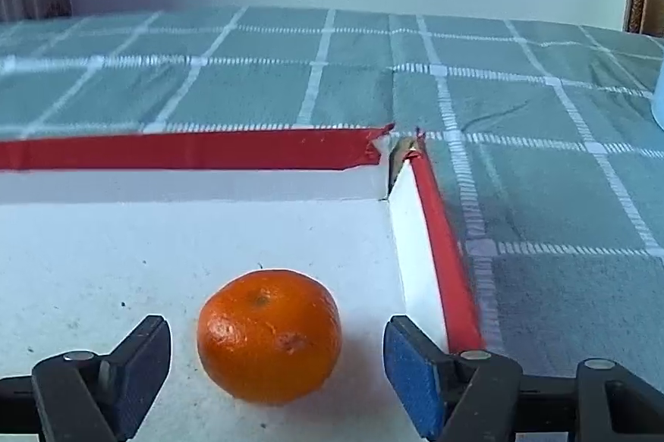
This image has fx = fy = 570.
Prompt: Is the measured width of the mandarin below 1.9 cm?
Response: no

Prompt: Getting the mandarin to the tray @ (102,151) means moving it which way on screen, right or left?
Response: left

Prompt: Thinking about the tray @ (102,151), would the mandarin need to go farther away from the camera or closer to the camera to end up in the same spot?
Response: farther

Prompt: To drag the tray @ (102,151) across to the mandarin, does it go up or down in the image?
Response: down

